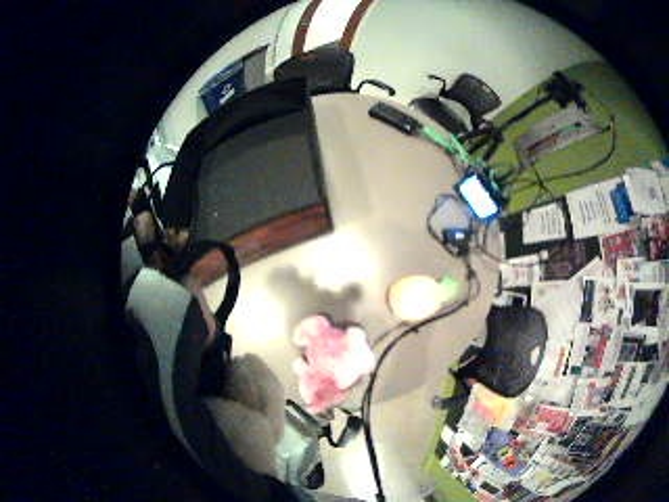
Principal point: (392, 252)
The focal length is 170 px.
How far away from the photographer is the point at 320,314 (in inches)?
11.54

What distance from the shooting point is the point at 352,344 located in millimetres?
221

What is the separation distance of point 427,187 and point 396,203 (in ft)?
0.367

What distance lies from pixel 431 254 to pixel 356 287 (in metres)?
0.189

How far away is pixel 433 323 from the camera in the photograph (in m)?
0.369

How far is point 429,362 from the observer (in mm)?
344

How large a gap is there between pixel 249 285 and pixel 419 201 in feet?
1.391

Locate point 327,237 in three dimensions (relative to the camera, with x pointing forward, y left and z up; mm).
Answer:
(323, 129, 31)

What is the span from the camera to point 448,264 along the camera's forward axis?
41.0cm

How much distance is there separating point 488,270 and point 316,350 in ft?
1.566

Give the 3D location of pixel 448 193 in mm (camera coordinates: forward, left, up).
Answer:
(450, -159, 168)

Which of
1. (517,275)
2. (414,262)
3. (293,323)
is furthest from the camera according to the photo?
(517,275)

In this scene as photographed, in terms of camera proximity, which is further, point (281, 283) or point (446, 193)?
point (446, 193)

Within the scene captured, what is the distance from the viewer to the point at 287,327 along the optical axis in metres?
0.266

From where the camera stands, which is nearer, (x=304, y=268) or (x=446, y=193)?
(x=304, y=268)

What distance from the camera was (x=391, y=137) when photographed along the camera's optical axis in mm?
422

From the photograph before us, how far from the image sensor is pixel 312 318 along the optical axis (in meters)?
0.271

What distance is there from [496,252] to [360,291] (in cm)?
43.9

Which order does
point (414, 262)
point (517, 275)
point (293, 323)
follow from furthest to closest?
point (517, 275), point (414, 262), point (293, 323)

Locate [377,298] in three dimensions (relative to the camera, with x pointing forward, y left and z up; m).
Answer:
(0.335, 0.030, -0.090)

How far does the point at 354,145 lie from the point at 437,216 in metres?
0.286

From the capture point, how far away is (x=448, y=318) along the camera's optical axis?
0.382 metres

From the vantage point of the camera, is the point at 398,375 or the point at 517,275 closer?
the point at 398,375
